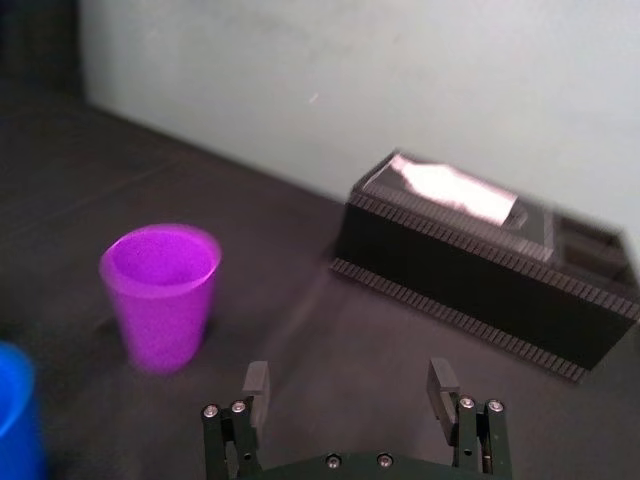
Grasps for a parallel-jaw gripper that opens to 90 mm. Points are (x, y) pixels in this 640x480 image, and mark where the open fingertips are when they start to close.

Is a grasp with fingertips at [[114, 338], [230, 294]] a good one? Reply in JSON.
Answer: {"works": true}

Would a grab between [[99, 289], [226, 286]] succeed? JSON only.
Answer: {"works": true}

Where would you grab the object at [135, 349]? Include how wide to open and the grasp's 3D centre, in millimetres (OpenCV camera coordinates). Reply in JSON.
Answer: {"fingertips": [[90, 300], [231, 288]], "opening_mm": 85, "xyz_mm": [-103, 31, 253]}

